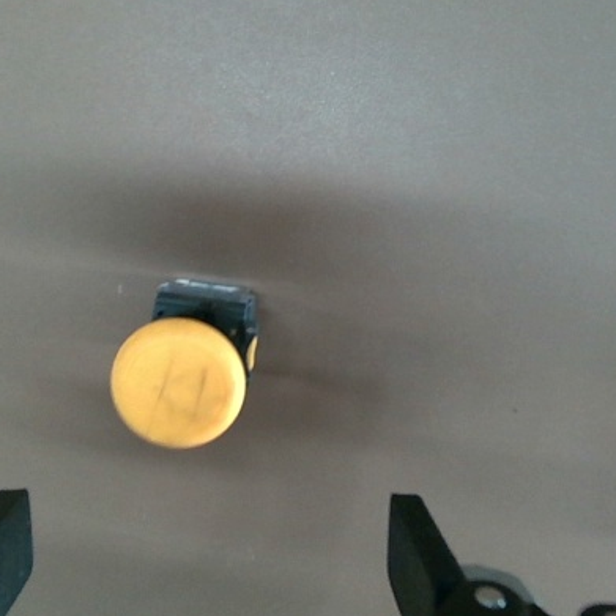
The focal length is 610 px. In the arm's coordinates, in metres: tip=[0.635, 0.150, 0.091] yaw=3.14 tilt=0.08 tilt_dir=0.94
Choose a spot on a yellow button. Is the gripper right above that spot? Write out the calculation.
Yellow button: at (177, 371)
Spot straight below the gripper: (238, 390)
Gap right in the picture ≈ -0.011 m
Gap up in the picture ≈ 0.034 m
Picture right, in the arm's axes = (cos(yaw), sin(yaw)) = (cos(3.14), sin(3.14)) = (-1.000, 0.002)
Picture up, in the arm's axes = (-sin(yaw), cos(yaw)) = (-0.002, -1.000)
Move = gap right × picture right + gap up × picture up = -0.011 × (-1.000, 0.002) + 0.034 × (-0.002, -1.000) = (0.011, -0.034) m
Goal = tip + move = (0.635, 0.150) + (0.011, -0.034) = (0.646, 0.116) m
Distance to move = √(0.011² + (-0.034)²) = 0.036 m
Lined up (within 0.02 m)? 0.036 ≥ 0.02, so no
